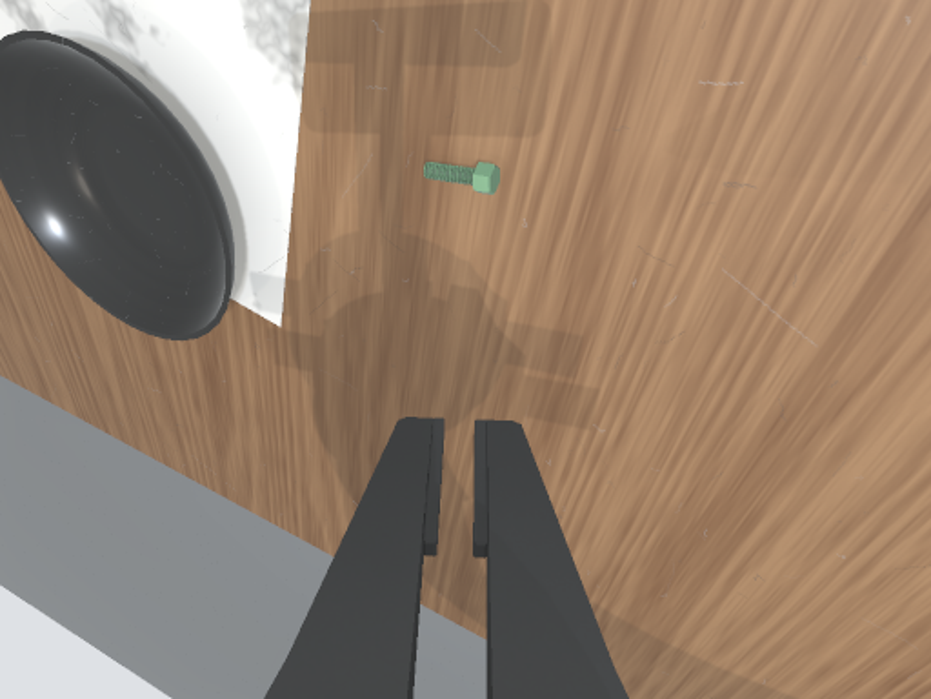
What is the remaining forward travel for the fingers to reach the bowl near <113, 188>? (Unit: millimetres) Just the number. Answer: 186
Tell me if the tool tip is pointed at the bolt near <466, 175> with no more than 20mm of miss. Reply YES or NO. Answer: YES
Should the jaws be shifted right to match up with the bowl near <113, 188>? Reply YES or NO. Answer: NO
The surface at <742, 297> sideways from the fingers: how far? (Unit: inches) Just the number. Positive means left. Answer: -3.5
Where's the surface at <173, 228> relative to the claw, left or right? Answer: left
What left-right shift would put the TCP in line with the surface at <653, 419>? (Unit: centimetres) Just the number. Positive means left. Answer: -7.3
